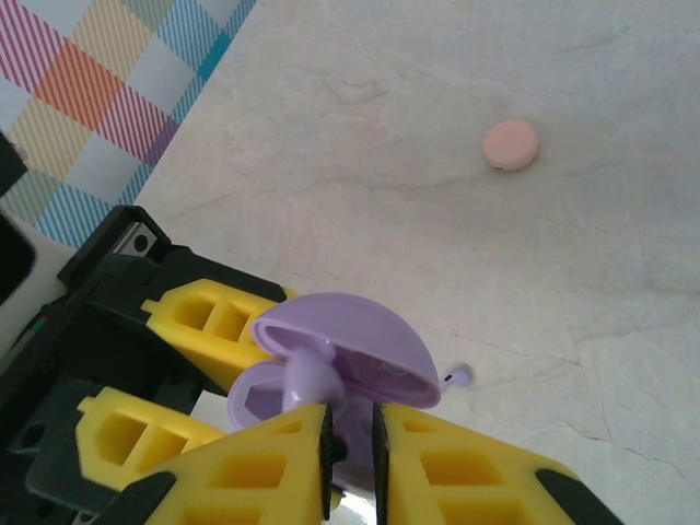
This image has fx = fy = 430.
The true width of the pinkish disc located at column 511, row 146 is 5.0 centimeters.
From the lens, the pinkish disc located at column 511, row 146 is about 39.4 centimeters away.
